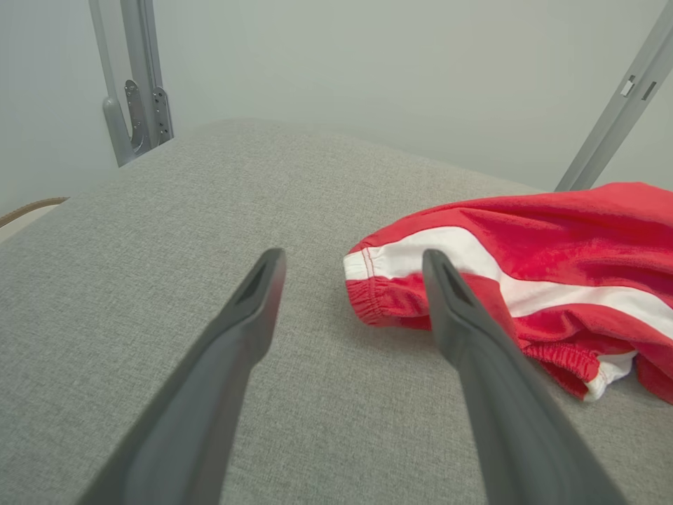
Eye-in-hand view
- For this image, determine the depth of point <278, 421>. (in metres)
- 0.188 m
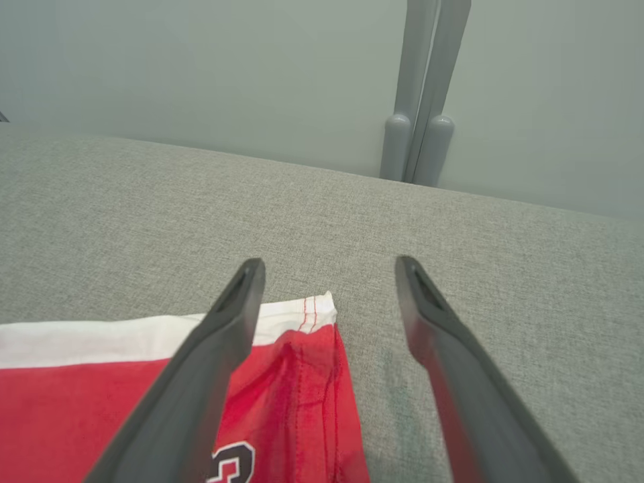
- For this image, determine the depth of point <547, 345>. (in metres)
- 0.179 m
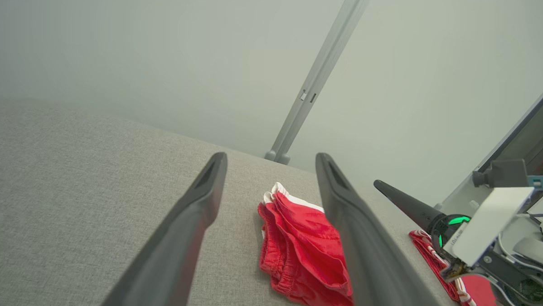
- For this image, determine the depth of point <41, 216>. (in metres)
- 0.212 m
